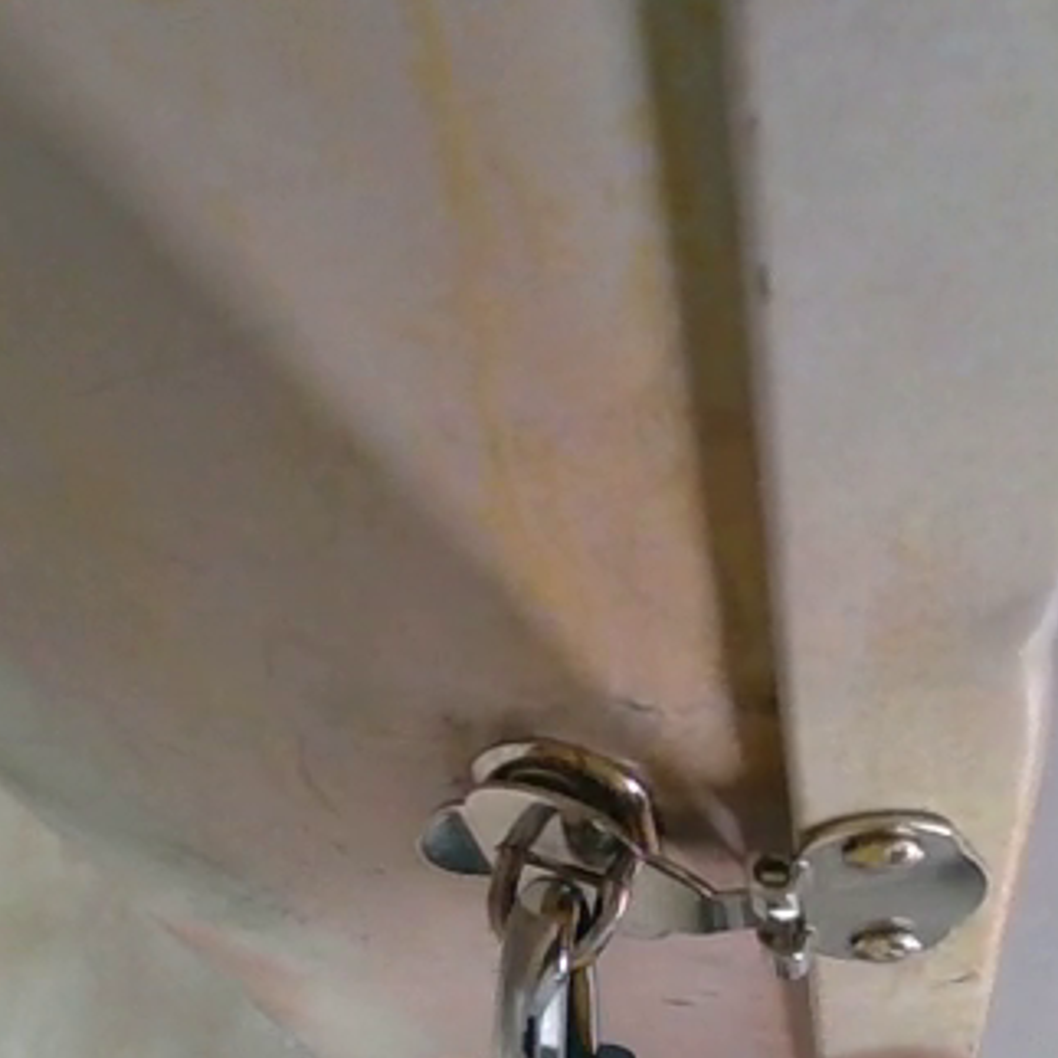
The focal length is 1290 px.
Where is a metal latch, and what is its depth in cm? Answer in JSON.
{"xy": [872, 886], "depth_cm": 8.3}
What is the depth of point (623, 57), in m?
0.05
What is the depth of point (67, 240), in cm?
6.1
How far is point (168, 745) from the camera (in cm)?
9.9
